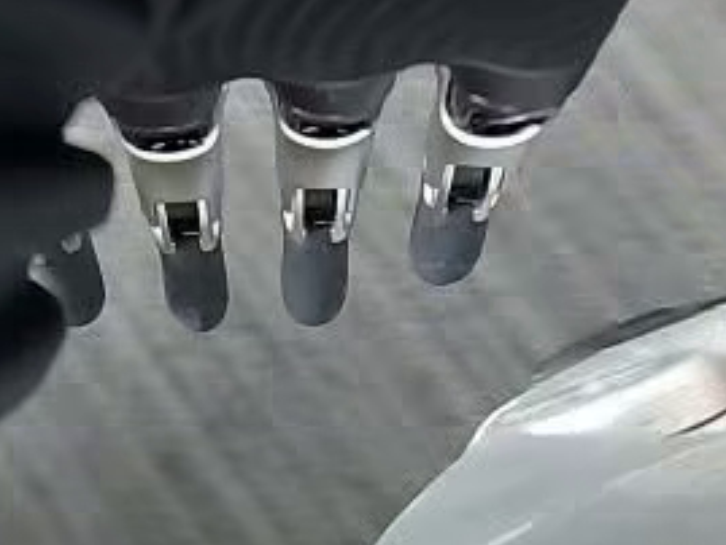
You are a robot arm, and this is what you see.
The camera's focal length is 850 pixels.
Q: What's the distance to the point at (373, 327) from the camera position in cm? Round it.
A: 65cm
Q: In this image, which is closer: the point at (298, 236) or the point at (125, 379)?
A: the point at (298, 236)
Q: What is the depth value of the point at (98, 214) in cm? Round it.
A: 8cm
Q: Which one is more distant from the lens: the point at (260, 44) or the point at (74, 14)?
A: the point at (260, 44)
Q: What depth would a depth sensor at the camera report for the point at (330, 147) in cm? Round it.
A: 17cm
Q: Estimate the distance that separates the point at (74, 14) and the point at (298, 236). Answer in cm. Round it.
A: 14cm
